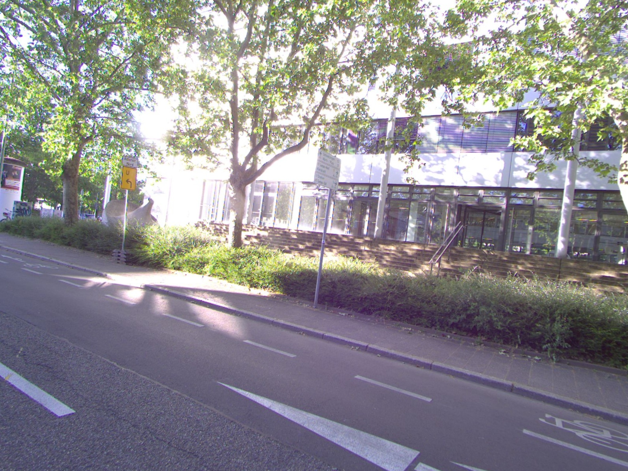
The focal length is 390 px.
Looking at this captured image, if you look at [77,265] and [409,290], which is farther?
[77,265]

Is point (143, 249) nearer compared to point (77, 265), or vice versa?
point (77, 265)

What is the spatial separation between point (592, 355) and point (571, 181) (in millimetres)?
9938

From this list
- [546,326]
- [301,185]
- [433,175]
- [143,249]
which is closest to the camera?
[546,326]

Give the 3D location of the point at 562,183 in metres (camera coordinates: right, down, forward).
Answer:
(11.53, -2.34, 17.92)

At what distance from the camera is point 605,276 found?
1270cm

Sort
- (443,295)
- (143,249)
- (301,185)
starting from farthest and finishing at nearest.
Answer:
(301,185) → (143,249) → (443,295)

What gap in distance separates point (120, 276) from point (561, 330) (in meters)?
10.5

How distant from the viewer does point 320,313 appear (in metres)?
8.71

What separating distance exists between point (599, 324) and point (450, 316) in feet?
8.17

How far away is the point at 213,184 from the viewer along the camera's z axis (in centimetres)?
3189

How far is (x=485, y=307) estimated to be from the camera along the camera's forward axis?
7336 mm

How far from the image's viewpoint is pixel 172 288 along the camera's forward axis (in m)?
9.78

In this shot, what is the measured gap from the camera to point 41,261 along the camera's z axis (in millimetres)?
12612

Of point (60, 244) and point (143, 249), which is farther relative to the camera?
point (60, 244)

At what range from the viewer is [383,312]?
28.1 ft

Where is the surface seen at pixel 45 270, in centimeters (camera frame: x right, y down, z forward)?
(-728, 92, 1057)

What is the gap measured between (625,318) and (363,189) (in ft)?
74.5

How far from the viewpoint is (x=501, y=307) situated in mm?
7526

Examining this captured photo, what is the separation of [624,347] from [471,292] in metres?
2.70

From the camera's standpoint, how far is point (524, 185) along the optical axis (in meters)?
18.7

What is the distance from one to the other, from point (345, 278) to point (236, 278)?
126 inches

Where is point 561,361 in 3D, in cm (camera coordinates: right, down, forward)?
(432, 211, 665)
